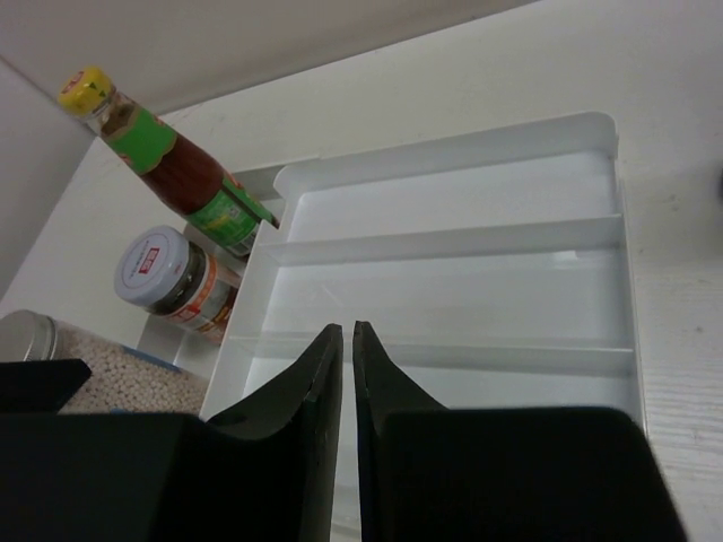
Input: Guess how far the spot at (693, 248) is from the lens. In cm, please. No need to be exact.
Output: roughly 26 centimeters
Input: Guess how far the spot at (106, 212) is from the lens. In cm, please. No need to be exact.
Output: roughly 58 centimeters
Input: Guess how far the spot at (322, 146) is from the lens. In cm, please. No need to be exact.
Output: roughly 45 centimeters
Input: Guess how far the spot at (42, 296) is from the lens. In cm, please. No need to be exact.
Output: roughly 55 centimeters
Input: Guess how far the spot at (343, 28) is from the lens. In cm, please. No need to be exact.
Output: roughly 51 centimeters
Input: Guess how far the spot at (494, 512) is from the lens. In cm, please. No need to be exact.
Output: roughly 3 centimeters
